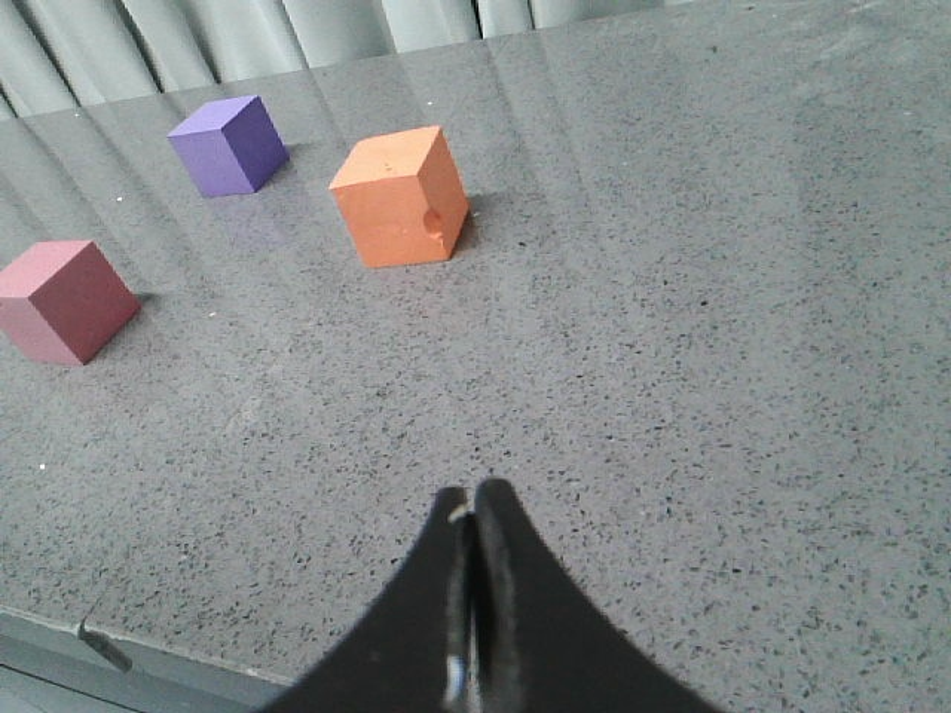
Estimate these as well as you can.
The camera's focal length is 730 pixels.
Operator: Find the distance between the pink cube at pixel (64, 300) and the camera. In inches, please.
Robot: approximately 18.5 inches
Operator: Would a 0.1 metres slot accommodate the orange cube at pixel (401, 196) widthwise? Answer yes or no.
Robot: yes
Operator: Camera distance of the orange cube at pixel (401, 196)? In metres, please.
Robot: approximately 0.432 metres
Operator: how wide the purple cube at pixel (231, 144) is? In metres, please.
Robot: approximately 0.082 metres
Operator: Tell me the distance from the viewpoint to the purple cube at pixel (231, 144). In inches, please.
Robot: approximately 23.4 inches
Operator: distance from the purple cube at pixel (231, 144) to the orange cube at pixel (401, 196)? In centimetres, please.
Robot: approximately 23.5 centimetres
